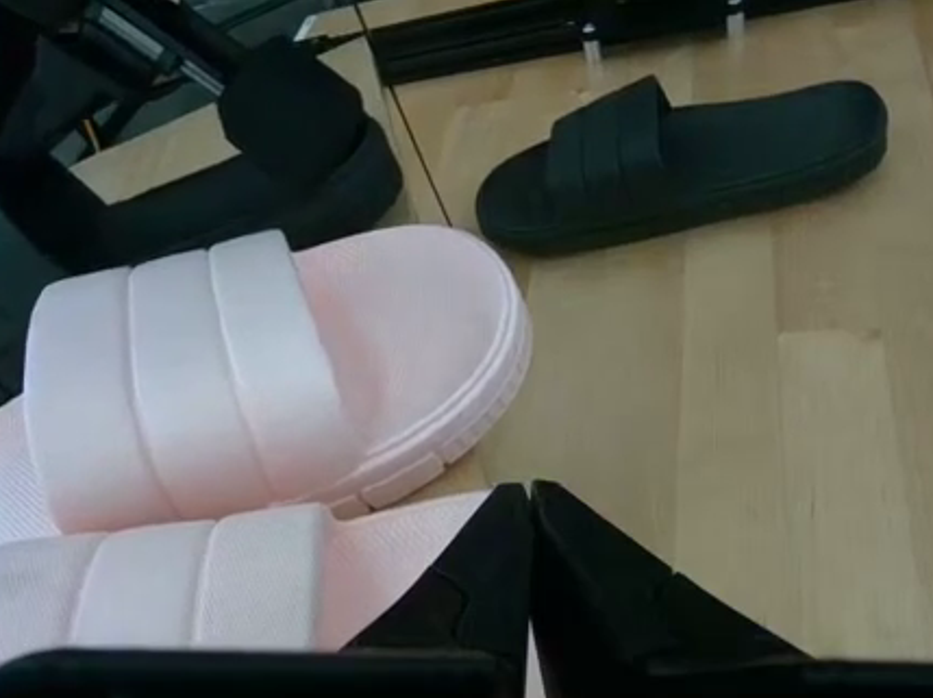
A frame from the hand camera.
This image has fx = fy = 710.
Imagine showing someone this image flipped left-to-right; which object would they see farther right, the black slide near (644,170) or the pink slide near (257,377)? Answer: The pink slide
Moving the black slide near (644,170) away from the photo's centre by pushing: which side is the pusher on, right or left? Answer: Left
Which side edge of the image is the pink slide near (257,377) not close to, right or left? Answer: Right
Does the black slide near (644,170) fail to be farther from the camera than the pink slide near (257,377)? Answer: No
